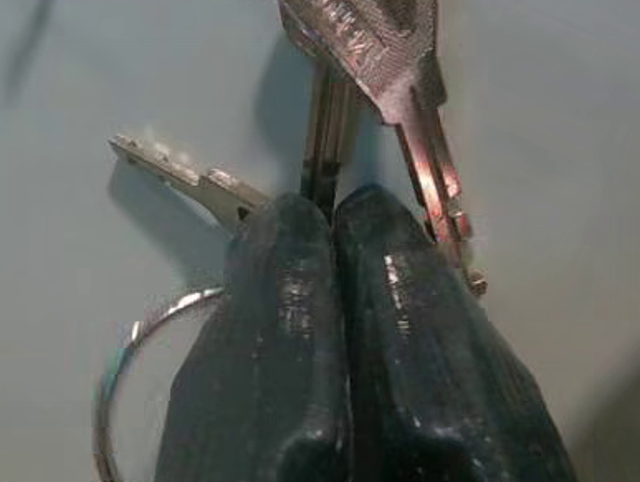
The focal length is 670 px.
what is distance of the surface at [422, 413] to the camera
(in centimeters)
6.3 centimeters
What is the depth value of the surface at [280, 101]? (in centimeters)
10.8 centimeters
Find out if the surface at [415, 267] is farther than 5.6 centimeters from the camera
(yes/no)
yes
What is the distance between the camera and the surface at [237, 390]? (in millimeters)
63 millimeters
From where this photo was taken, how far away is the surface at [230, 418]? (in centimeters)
6.1 centimeters
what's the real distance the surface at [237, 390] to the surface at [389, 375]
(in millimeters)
15 millimeters
